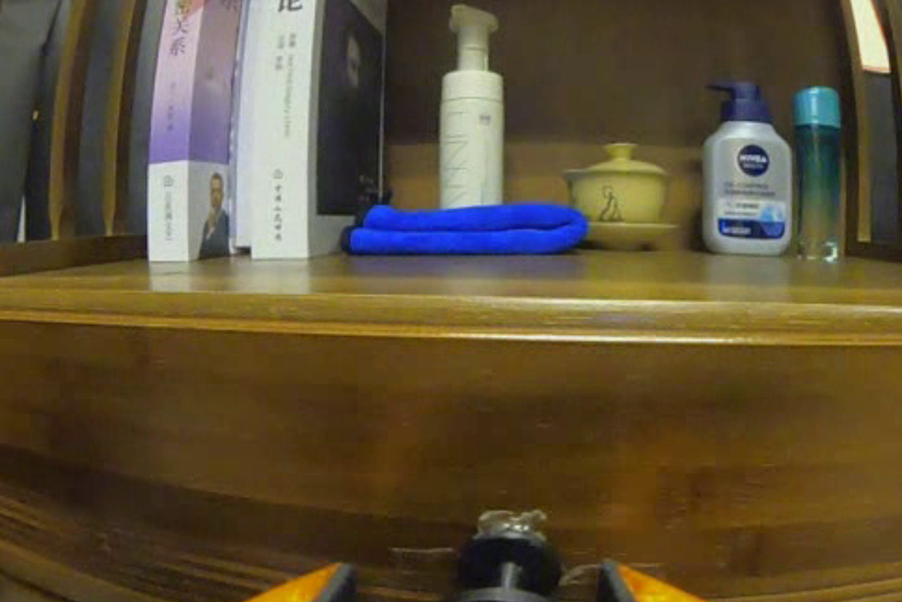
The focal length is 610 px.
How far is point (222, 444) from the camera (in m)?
0.163
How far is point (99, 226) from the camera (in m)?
0.318
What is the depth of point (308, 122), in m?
0.302
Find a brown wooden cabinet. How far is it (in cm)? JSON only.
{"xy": [552, 422], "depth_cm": 15.2}
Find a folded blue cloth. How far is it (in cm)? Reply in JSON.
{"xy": [468, 230], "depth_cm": 34.6}
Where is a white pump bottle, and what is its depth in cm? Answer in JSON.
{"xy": [472, 112], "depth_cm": 38.3}
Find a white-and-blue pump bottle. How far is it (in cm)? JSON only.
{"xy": [748, 172], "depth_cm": 37.8}
